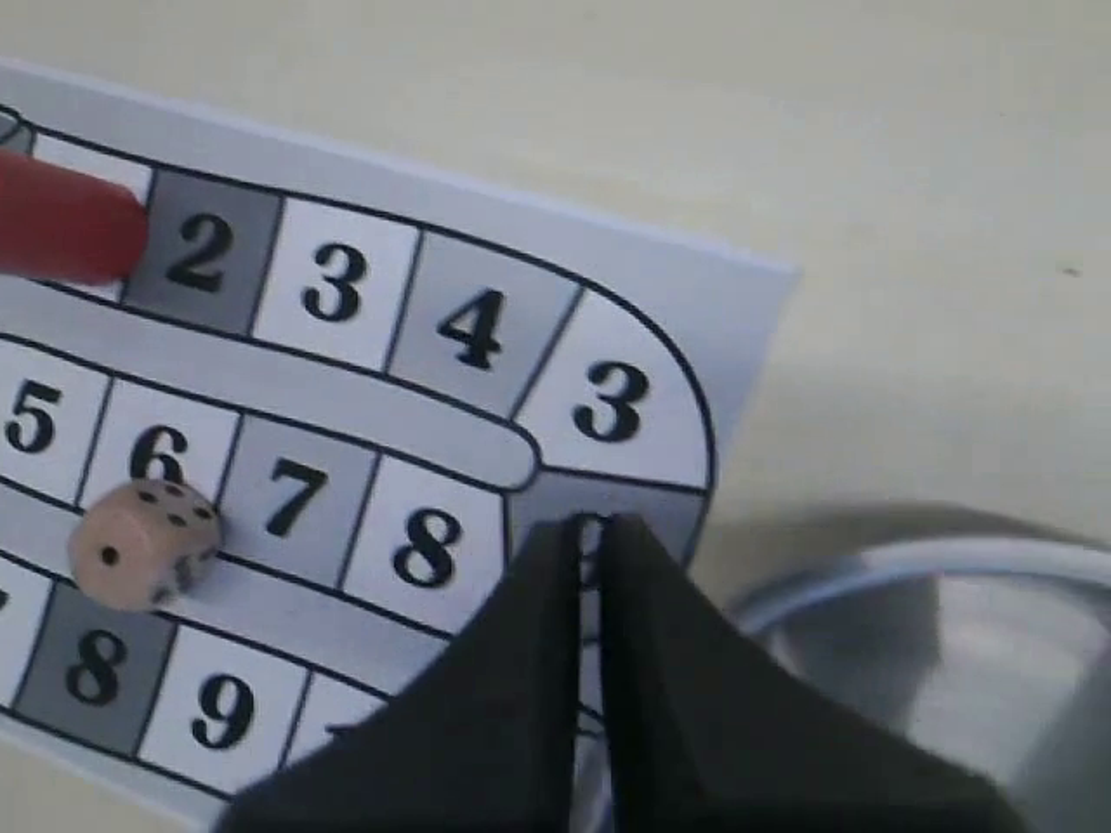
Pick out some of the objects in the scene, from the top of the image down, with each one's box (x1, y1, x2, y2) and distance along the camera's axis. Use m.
white numbered game board: [0, 62, 793, 826]; 0.248 m
red cylinder: [0, 149, 148, 285]; 0.234 m
wooden die: [69, 481, 222, 611]; 0.233 m
metal bowl: [736, 536, 1111, 833]; 0.212 m

